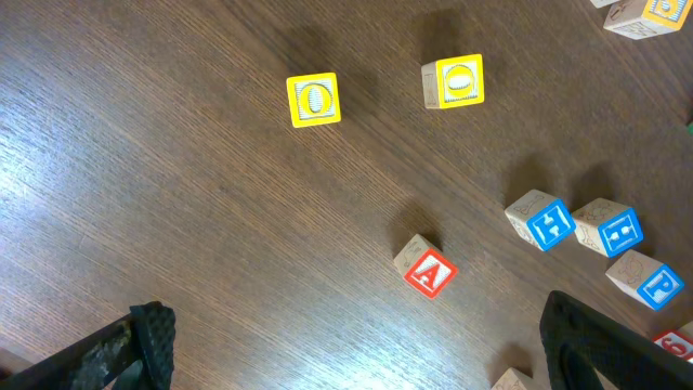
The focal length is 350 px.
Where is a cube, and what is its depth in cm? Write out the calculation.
Pixel: (537, 215)
Opposite edges: (524, 195), (557, 242)
Apparent span = √((557 − 524)² + (242 − 195)²) = 57 px
Actual span ≈ 4.1 cm
Distance = focal length × actual span ÷ apparent span = 350 × 4.1 ÷ 57 = 25.2 cm
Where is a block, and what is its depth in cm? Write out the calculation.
Pixel: (453, 75)
Opposite edges: (423, 86), (483, 78)
Apparent span = √((483 − 423)² + (86 − 78)²) = 61 px
Actual span ≈ 3.9 cm
Distance = focal length × actual span ÷ apparent span = 350 × 3.9 ÷ 61 = 22.4 cm
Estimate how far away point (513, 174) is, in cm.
27.3
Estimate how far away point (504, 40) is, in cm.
24.8
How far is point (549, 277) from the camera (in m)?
0.298
